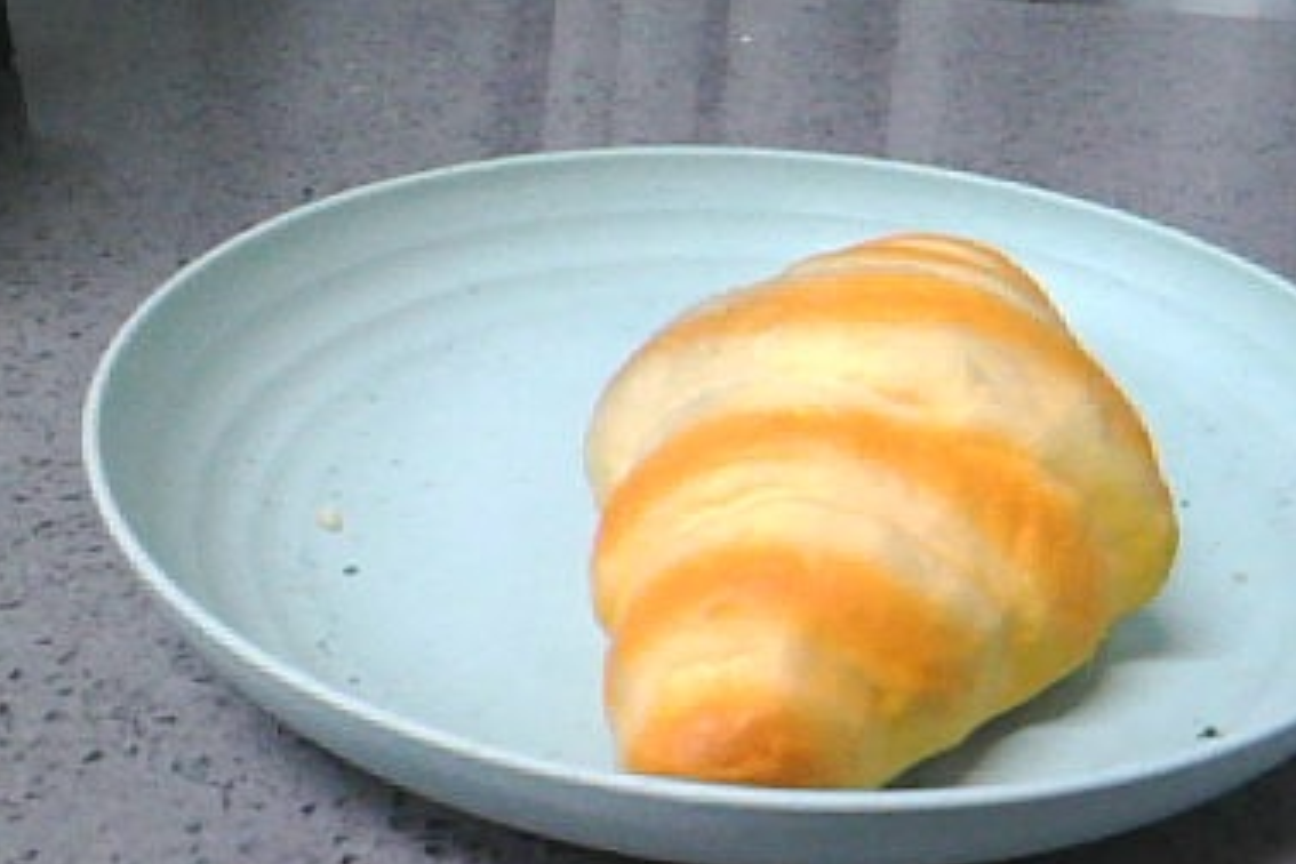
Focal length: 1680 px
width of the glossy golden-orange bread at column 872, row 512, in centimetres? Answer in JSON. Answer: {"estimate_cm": 7.6}
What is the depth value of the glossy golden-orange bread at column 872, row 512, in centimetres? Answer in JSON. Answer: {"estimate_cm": 20.4}
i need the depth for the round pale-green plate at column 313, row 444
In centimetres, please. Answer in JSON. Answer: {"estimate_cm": 27.0}
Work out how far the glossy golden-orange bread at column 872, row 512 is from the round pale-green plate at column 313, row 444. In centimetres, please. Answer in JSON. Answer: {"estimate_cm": 11.1}
